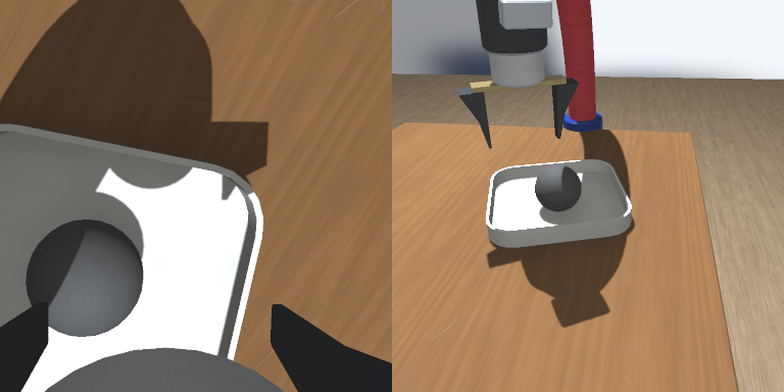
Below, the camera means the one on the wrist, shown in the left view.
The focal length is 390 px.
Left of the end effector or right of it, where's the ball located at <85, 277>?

left

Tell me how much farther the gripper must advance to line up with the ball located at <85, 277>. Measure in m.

0.05 m

